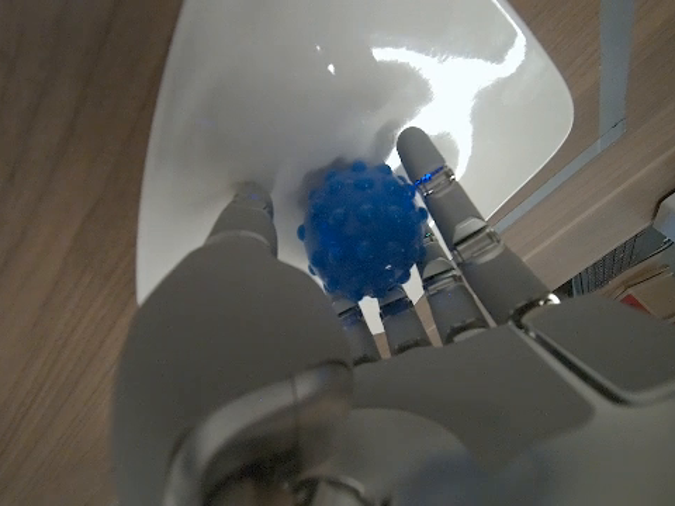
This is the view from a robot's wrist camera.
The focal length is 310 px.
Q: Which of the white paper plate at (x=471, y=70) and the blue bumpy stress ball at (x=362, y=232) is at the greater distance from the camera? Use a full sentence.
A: Between the white paper plate at (x=471, y=70) and the blue bumpy stress ball at (x=362, y=232), the object deeper in the scene is the white paper plate.
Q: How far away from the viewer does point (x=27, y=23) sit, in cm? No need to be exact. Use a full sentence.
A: Point (x=27, y=23) sits 9 cm from the camera.
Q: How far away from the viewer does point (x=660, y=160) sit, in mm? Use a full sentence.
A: Point (x=660, y=160) appears at a camera distance of 311 mm.
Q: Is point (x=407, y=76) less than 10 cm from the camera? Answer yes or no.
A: no
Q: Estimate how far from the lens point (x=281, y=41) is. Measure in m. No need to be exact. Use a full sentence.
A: The depth of point (x=281, y=41) is 0.12 m.
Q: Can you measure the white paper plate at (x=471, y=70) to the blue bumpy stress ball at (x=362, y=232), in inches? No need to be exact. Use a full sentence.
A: The blue bumpy stress ball at (x=362, y=232) lies at a distance from the white paper plate at (x=471, y=70) of about 4 in.
